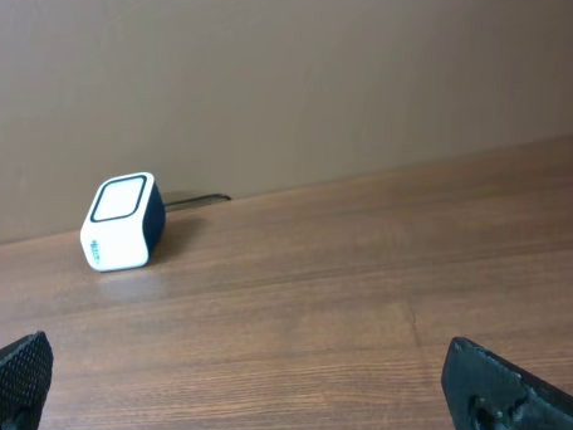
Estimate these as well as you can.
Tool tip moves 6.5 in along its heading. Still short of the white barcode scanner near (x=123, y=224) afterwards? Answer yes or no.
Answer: Yes
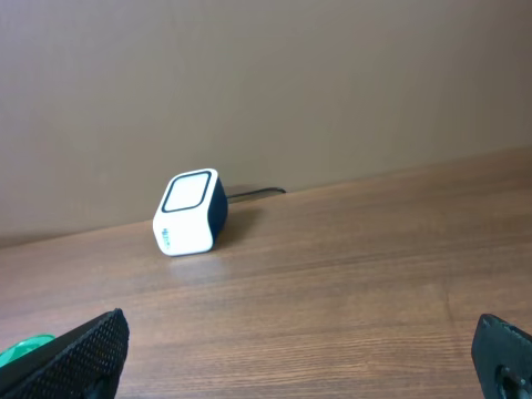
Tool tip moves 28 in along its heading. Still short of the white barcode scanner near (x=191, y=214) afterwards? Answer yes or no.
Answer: No
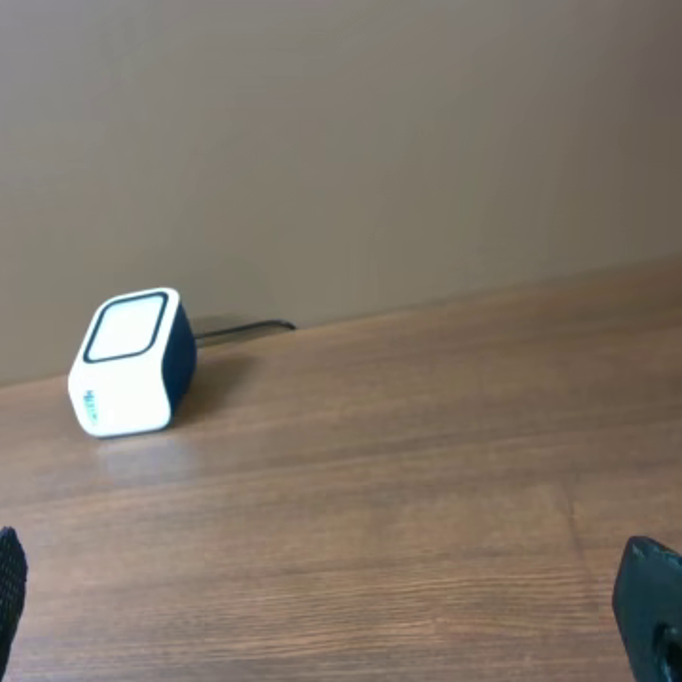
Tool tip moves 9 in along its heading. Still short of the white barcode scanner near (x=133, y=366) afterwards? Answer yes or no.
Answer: Yes
